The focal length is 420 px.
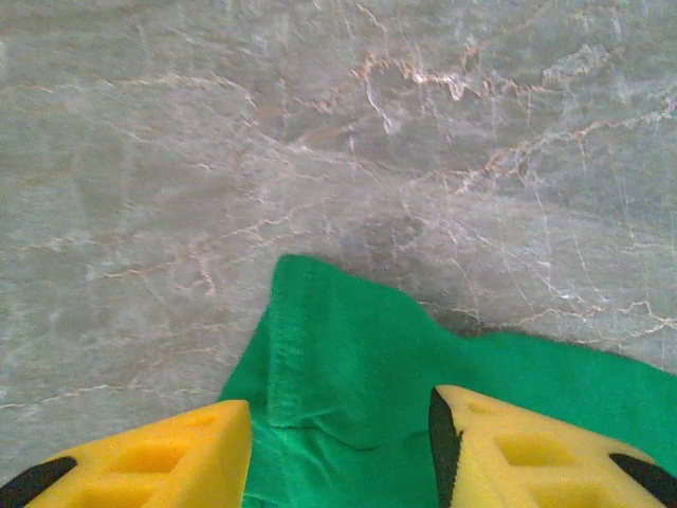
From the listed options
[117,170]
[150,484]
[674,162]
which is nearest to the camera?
[150,484]

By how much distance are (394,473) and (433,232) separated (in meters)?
0.081

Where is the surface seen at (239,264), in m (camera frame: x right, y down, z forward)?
(-0.034, 0.003, 0.151)

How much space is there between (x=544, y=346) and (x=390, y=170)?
7.8cm

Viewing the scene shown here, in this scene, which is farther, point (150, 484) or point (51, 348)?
point (51, 348)

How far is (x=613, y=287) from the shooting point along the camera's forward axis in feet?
0.451

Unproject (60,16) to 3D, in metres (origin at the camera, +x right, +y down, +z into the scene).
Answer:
(-0.104, -0.091, 0.157)

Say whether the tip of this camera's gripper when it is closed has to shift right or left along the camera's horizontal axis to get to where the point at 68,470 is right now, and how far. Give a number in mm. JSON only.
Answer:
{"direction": "left", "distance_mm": 41}

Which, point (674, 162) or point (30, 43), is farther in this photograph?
point (30, 43)

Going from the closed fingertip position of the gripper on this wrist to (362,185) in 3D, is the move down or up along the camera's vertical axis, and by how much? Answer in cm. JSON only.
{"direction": "up", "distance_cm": 5.9}

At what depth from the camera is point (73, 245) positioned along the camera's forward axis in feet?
0.519

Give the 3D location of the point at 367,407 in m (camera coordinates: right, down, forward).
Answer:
(0.011, 0.049, 0.133)

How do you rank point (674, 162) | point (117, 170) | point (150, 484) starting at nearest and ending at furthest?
1. point (150, 484)
2. point (674, 162)
3. point (117, 170)

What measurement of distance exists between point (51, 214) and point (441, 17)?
0.528ft

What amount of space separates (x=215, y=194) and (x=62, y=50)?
0.082 m

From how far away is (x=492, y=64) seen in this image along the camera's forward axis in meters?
0.140

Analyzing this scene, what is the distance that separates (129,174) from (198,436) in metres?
0.117

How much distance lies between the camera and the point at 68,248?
0.159 metres

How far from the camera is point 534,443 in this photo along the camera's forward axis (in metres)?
0.070

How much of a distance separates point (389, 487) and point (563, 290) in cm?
8.7

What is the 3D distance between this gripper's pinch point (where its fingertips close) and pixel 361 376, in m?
0.041

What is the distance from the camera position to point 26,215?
16.0cm

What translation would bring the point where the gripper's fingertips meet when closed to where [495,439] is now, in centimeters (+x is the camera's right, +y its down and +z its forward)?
(2.6, -0.4, -2.5)

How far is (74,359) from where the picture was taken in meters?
0.159

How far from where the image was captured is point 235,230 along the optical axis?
151 millimetres

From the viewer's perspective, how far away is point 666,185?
135 millimetres
